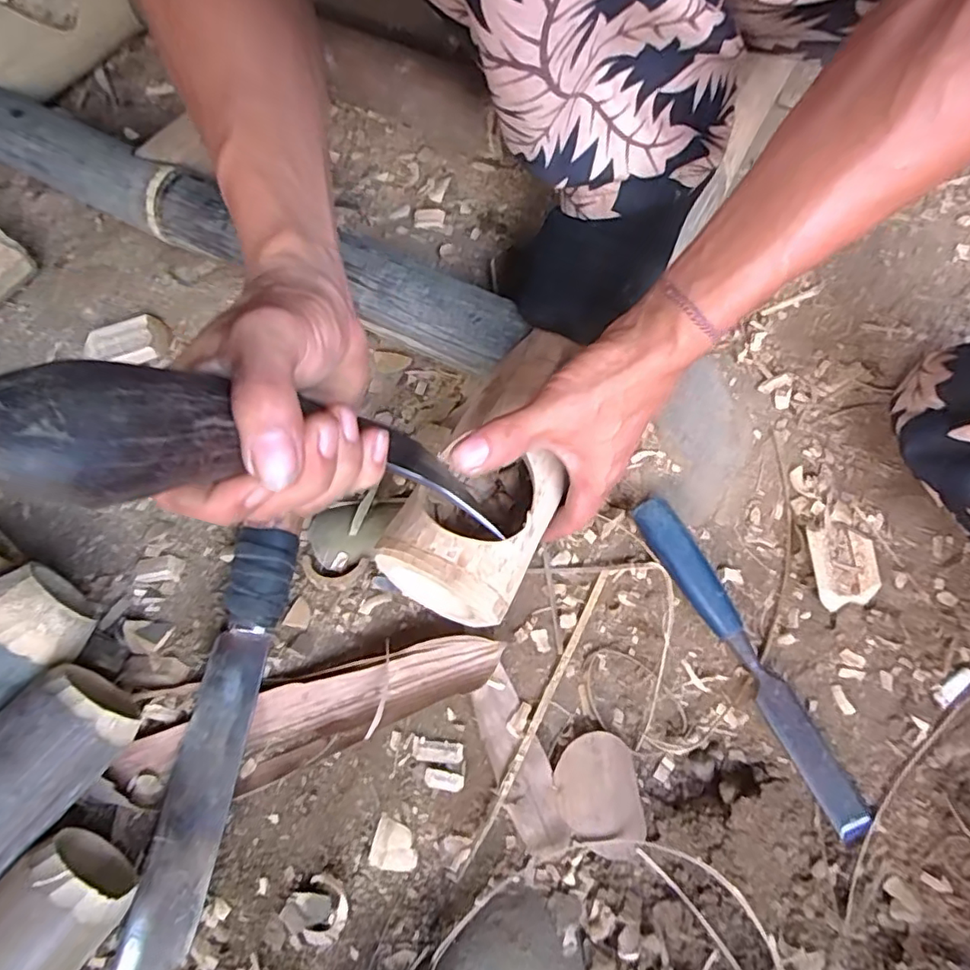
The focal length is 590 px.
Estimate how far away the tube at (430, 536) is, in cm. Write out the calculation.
Edges: (564, 338), (425, 610)
Actual size ≈ 19.0 cm
Size in pixels = √((564 − 425)² + (610 − 338)²) = 305 px
Depth = focal length × actual size / size in pixels = 590 × 19.0 / 305 = 36.8 cm
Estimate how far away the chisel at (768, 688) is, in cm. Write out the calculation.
Edges: (642, 500), (862, 834)
Actual size ≈ 25.3 cm
Size in pixels = √((862 − 642)² + (834 − 500)²) = 400 px
Depth = focal length × actual size / size in pixels = 590 × 25.3 / 400 = 37.3 cm
